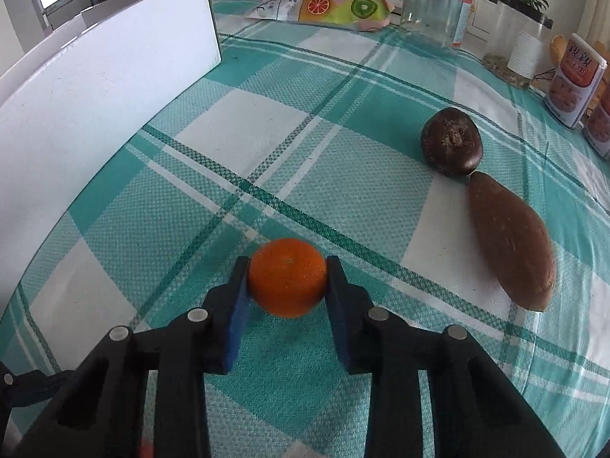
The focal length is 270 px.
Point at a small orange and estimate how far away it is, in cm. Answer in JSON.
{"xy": [288, 276], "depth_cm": 10.0}
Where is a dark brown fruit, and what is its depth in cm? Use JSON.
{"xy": [451, 143], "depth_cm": 14.2}
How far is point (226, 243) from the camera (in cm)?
13.7
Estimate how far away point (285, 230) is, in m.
0.140
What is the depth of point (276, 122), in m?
0.189
